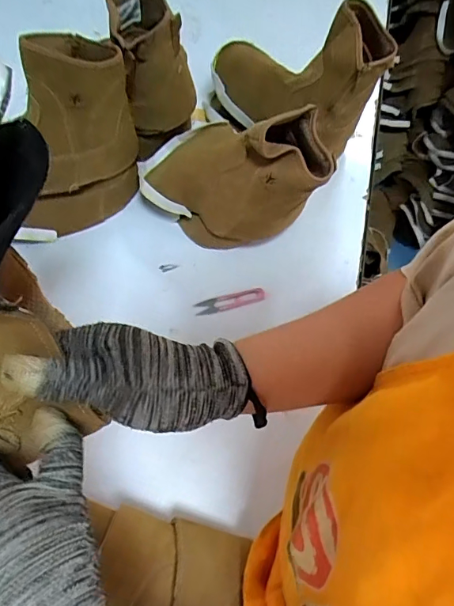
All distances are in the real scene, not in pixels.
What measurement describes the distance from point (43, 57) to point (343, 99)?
397 millimetres

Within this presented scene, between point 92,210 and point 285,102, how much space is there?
1.125 ft

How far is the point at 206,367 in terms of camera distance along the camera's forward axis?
28.6 cm

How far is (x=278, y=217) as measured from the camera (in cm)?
59.9

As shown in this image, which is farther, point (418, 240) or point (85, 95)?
point (418, 240)

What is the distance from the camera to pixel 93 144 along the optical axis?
653 millimetres

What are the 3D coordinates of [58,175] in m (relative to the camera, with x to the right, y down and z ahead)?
(-0.244, -0.185, 0.665)

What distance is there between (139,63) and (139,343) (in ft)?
1.647

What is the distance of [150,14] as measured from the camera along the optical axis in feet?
2.172

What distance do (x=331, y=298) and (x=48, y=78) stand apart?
0.480 meters

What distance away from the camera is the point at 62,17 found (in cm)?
103.9

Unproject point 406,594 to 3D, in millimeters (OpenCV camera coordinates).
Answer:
(78, 127, 200)

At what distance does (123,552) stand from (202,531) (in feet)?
0.270

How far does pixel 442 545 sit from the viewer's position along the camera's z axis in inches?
7.46

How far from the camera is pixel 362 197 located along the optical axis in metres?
0.746

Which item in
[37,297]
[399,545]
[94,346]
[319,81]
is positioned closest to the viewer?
[399,545]

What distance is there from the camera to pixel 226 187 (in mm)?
618

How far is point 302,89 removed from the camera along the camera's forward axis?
67.8cm

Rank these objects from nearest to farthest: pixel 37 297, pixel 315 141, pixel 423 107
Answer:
pixel 37 297, pixel 315 141, pixel 423 107

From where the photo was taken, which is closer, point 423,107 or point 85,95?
point 85,95

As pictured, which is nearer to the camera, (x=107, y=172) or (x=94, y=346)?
(x=94, y=346)

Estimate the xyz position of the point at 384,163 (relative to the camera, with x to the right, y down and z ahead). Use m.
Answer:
(0.505, -0.447, 1.470)

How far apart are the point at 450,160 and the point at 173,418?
146.0cm
